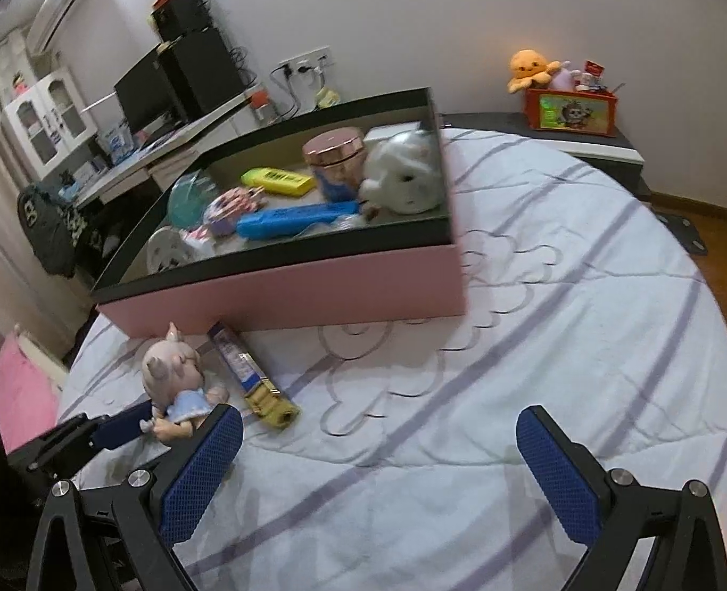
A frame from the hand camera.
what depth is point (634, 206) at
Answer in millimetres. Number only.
170
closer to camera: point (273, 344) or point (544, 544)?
point (544, 544)
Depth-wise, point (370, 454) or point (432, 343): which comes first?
point (370, 454)
